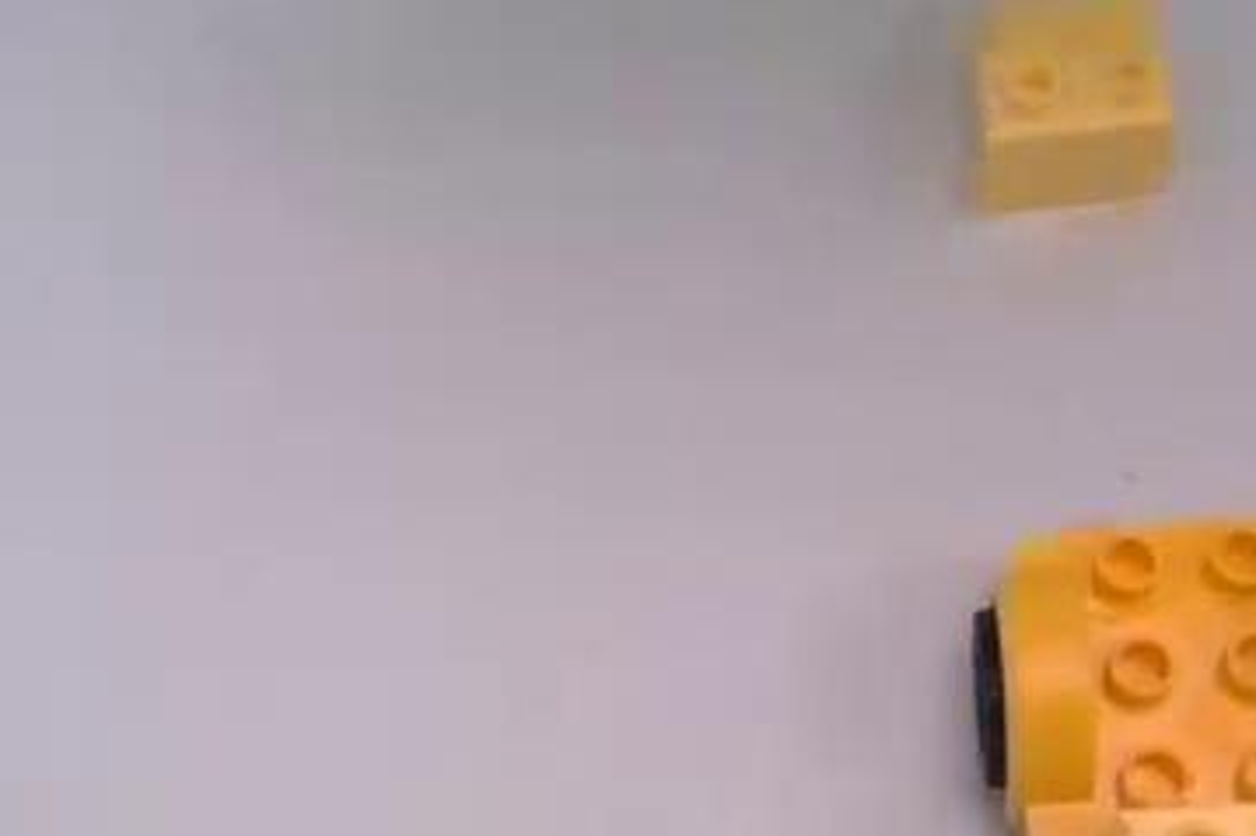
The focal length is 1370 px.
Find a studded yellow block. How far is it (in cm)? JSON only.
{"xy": [1068, 71], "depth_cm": 24.1}
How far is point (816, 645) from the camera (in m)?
0.223
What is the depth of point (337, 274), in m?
0.266
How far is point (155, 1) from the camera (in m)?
0.303
